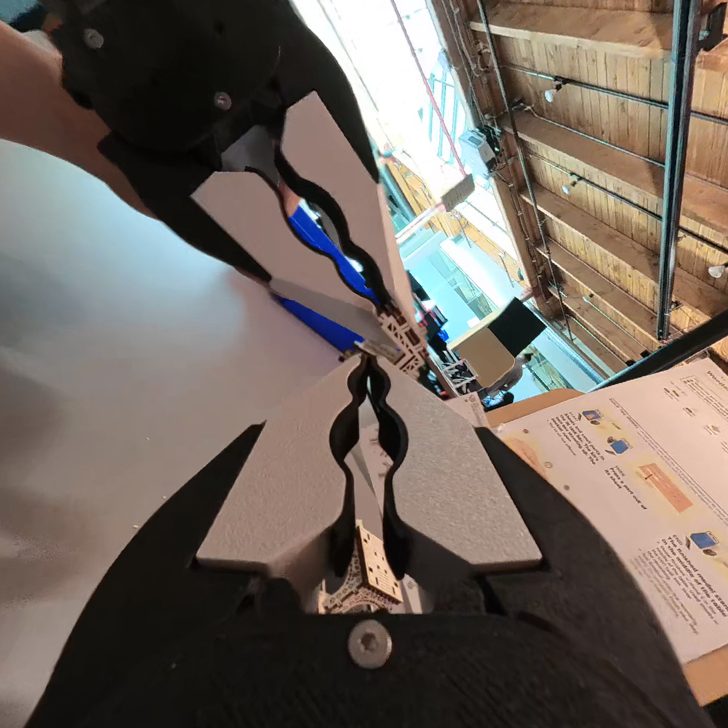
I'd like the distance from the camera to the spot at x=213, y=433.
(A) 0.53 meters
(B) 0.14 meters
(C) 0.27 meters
(C)
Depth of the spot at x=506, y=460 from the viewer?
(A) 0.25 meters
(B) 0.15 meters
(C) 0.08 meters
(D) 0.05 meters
(C)
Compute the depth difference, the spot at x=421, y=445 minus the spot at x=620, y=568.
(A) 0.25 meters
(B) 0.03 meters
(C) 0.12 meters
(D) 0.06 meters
(B)
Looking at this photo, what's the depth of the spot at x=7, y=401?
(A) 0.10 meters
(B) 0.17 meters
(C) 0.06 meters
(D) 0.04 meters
(B)
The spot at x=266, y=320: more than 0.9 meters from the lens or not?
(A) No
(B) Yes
(A)
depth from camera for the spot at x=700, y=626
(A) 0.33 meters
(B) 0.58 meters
(A)
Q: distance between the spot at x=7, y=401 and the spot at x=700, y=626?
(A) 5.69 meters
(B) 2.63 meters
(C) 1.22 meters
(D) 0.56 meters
(D)
